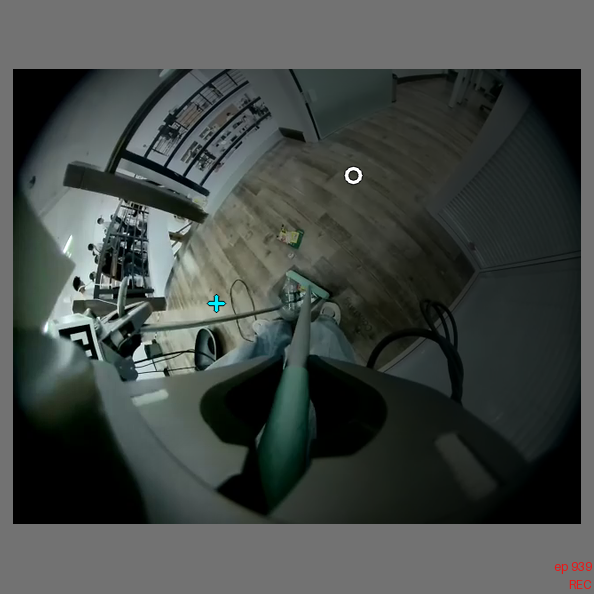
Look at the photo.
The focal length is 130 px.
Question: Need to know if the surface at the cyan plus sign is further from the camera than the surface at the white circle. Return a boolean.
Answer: true

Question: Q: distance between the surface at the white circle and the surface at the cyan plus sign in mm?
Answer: 1328

